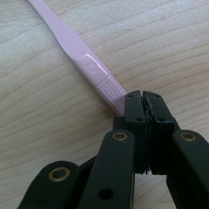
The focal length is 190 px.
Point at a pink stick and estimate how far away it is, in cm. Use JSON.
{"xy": [82, 58], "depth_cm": 10.4}
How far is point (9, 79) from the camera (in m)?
0.102
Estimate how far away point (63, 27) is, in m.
0.102
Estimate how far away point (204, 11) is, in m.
0.115
